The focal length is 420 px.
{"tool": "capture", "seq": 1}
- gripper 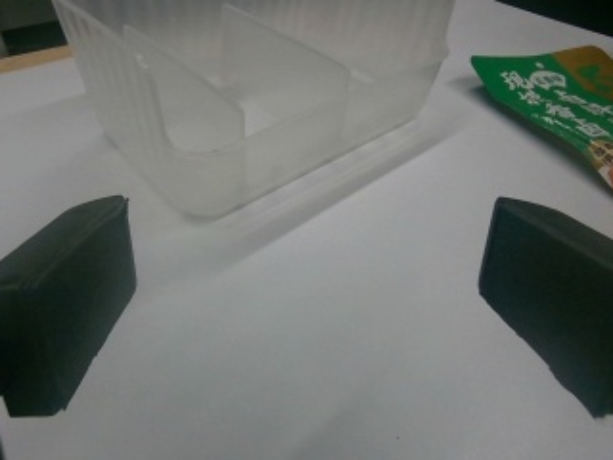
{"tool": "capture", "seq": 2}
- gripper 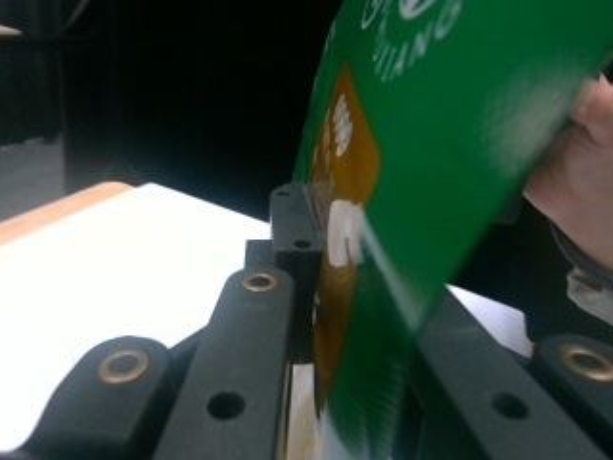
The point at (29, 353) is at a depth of 11.9 in.
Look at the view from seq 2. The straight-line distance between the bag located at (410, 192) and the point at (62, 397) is 2.2 in.
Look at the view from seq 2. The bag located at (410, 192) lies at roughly 2.5 in from the camera.
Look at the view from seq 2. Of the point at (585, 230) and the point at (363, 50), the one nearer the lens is the point at (363, 50).
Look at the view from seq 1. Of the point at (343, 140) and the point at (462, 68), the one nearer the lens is the point at (343, 140).
